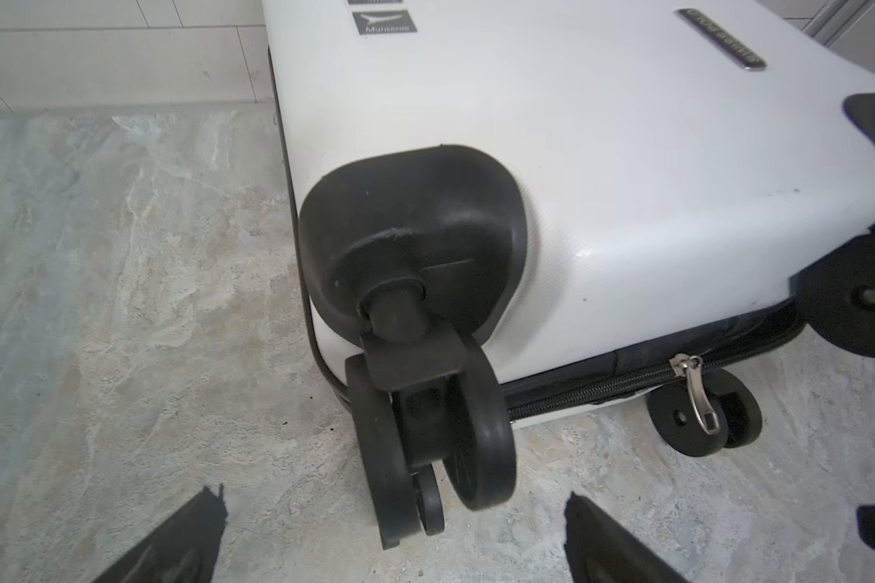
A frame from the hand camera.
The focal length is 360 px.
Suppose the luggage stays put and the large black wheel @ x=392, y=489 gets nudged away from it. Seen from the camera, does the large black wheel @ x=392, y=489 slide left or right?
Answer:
Left.
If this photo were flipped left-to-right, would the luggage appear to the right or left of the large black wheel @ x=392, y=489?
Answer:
Left.
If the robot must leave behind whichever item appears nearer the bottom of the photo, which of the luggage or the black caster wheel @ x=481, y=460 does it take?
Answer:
The luggage.
